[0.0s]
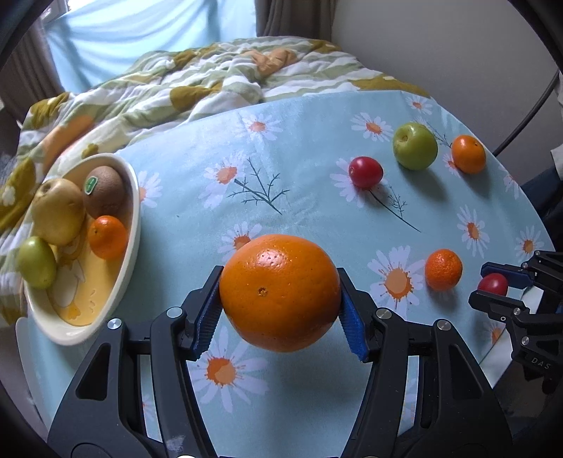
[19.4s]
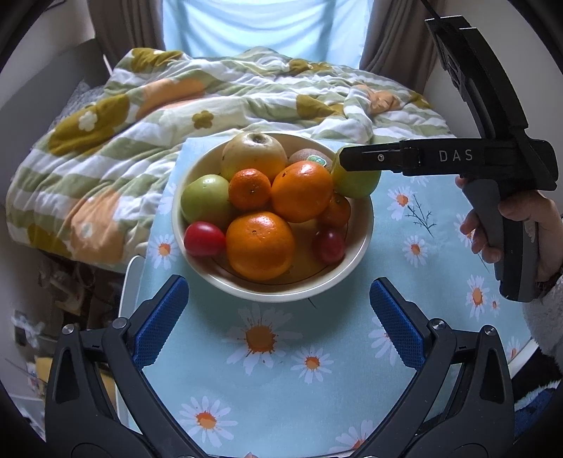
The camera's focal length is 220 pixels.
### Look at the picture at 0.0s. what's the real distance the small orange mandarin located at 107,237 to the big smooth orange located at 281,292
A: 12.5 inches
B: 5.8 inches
B

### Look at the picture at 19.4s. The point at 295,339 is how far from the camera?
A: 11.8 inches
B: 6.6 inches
B

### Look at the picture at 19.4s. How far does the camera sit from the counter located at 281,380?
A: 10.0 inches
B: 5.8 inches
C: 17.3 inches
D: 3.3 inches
B

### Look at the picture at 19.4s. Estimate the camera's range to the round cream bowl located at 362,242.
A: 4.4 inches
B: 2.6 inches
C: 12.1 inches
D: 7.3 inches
D

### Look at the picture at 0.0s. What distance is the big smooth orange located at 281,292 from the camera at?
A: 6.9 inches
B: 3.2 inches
B

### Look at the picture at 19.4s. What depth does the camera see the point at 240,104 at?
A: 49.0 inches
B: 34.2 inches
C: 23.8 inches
C

